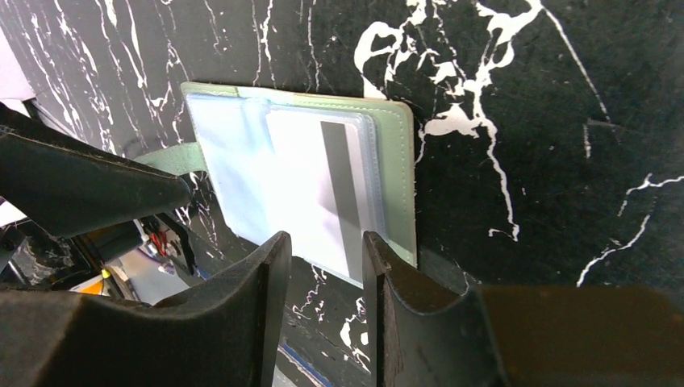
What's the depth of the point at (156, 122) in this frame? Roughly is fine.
Its depth is about 11 inches.

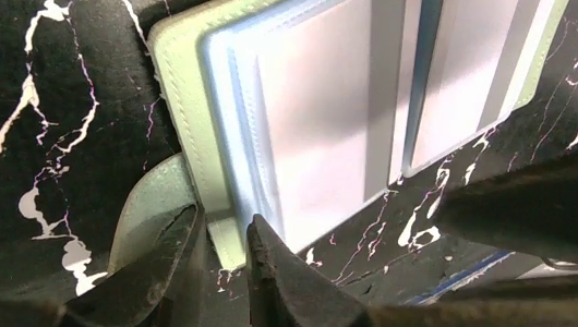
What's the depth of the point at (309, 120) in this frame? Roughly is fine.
Its depth is about 5 inches.

